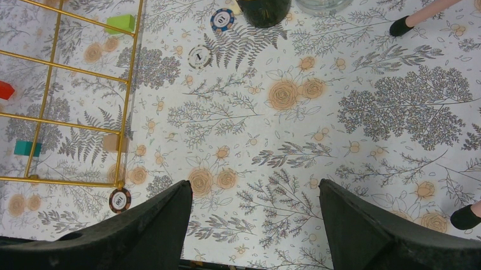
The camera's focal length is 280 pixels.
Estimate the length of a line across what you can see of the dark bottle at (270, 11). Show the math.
Physical size ≈ 6.7 cm
Edge pixels: (242, 11), (288, 11)
Size in pixels = 288 − 242 = 46 px
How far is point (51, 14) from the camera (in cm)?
54.8
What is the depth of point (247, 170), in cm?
38.3
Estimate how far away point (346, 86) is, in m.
0.366
